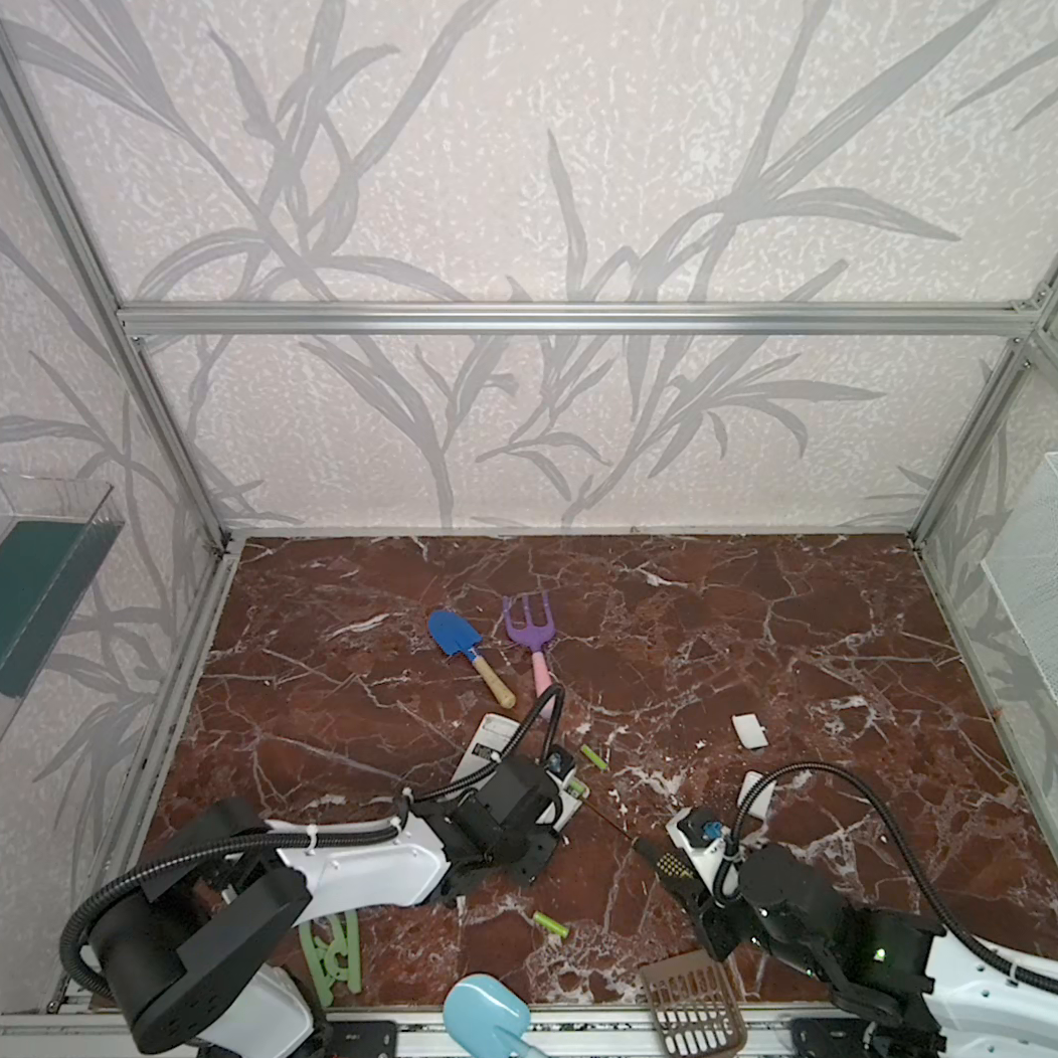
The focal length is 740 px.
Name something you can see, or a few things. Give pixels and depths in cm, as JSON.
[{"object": "brown litter scoop", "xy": [696, 999], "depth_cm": 79.4}, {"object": "blue toy shovel", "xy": [452, 633], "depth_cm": 114.0}]
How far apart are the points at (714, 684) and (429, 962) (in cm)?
52.7
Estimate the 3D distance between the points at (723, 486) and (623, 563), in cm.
21.6
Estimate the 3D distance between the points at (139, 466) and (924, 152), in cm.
108.9
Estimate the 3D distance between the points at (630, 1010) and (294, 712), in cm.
57.3
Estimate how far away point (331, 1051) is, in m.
0.755
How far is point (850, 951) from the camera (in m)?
0.641
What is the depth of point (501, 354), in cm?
104.5
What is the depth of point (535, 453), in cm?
117.2
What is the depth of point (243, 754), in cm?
99.2
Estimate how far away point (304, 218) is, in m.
0.894
